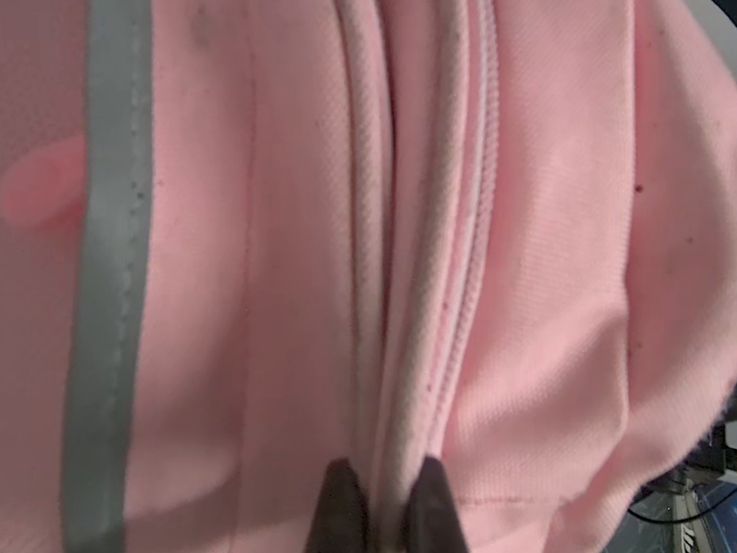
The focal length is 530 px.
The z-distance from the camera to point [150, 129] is 8 centimeters.
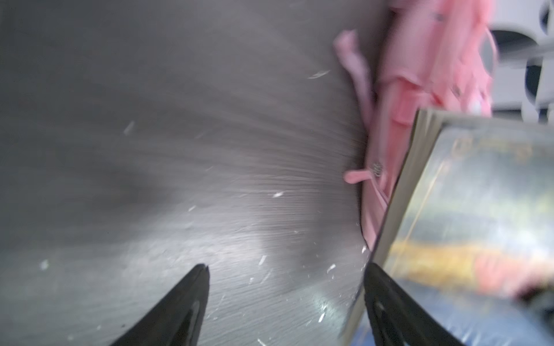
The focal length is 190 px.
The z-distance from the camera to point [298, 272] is 20 centimeters.
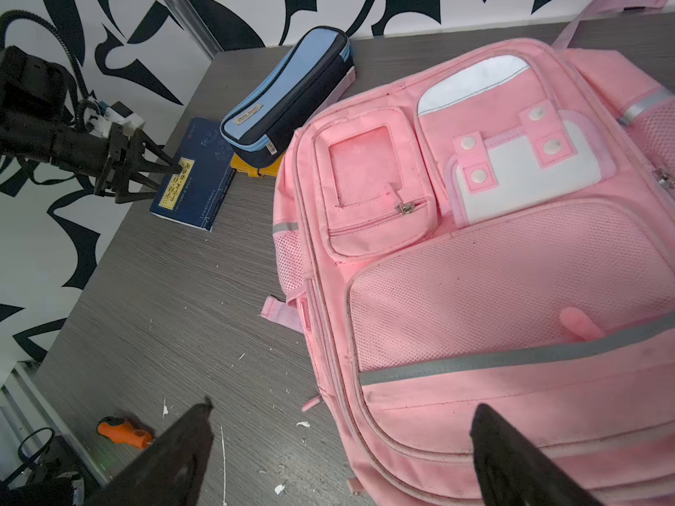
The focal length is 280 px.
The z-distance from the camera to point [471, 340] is 20 centimeters.
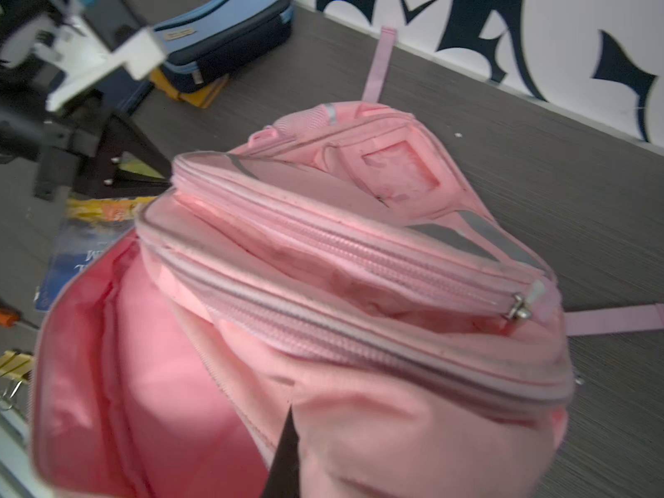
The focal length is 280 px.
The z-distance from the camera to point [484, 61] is 46 centimeters.
